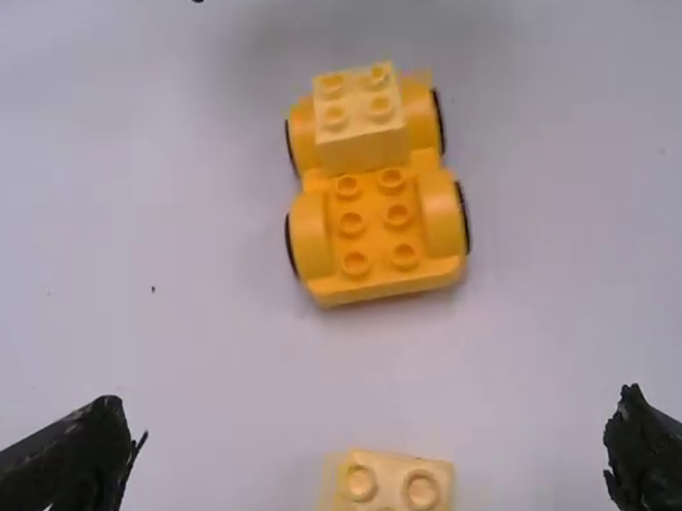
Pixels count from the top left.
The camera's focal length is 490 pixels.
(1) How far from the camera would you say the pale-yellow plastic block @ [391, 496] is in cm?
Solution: 12.2 cm
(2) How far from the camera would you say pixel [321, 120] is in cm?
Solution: 17.1 cm
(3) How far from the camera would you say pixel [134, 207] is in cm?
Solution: 22.2 cm
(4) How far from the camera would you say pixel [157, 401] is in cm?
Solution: 17.3 cm
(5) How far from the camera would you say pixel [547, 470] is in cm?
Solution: 13.8 cm
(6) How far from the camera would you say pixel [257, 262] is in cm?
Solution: 19.4 cm
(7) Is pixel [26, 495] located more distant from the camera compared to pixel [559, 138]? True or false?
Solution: false
